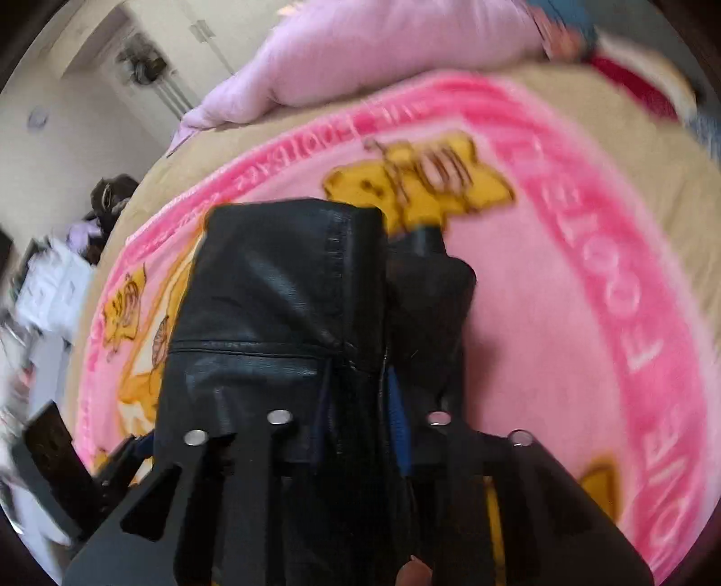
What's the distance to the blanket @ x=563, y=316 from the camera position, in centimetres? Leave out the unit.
16.4

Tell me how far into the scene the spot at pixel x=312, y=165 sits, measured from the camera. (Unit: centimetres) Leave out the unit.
37.0

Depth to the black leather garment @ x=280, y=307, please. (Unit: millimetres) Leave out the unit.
122

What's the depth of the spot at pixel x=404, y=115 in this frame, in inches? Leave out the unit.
13.6

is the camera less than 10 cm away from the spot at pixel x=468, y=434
yes

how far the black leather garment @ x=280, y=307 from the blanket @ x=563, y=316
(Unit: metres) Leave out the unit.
0.194

